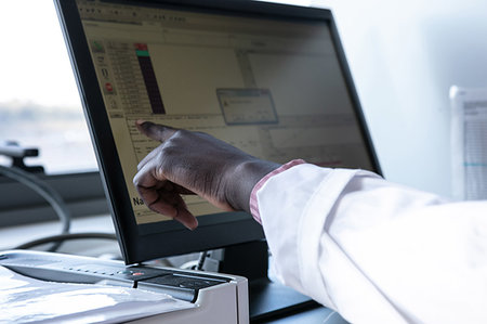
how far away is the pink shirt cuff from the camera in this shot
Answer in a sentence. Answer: The pink shirt cuff lies at roughly 1016mm from the camera.
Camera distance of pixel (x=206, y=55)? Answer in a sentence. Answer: Looking through the camera, pixel (x=206, y=55) is about 1283mm away.
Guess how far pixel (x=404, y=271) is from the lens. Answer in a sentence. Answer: The camera sees pixel (x=404, y=271) at a depth of 879mm.
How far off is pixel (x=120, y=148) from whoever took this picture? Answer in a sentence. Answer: The distance between the lens and pixel (x=120, y=148) is 1138mm.
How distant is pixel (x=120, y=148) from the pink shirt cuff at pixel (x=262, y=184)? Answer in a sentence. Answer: The distance separating the pink shirt cuff at pixel (x=262, y=184) and pixel (x=120, y=148) is roughly 223mm.
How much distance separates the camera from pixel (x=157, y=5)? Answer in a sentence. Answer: The z-distance from the camera to pixel (x=157, y=5) is 1252mm.
